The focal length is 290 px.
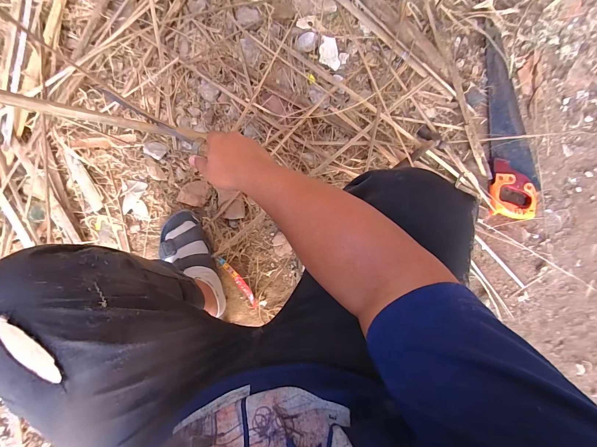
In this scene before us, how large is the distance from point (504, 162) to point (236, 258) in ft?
2.408

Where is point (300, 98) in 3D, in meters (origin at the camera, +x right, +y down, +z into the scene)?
(0.006, -0.307, 0.717)

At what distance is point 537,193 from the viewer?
0.753m

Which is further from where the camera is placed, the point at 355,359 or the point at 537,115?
the point at 537,115

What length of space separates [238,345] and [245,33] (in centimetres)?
69.4

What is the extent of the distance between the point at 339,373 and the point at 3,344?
1.076ft

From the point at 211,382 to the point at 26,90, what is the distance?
2.403 feet

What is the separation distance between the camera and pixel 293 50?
28.75 inches

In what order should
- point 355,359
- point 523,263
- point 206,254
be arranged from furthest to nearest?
point 523,263 > point 206,254 > point 355,359

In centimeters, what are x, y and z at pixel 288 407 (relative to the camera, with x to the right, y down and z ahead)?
(-1.0, 17.1, 27.1)

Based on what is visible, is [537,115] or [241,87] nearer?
[241,87]

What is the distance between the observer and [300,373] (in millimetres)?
336

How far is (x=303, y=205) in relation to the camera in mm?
304

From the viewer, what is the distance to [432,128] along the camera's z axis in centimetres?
74.9

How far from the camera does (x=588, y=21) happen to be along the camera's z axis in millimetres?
852

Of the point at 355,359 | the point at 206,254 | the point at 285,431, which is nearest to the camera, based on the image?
the point at 285,431

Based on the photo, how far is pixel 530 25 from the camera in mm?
802

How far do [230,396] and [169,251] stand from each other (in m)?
0.442

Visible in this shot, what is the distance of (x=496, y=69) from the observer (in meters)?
0.771

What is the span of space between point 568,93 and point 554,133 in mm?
134

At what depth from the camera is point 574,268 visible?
30.44 inches

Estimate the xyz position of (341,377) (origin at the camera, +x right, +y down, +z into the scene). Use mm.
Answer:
(46, 166, 316)

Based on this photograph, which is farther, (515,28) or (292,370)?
(515,28)
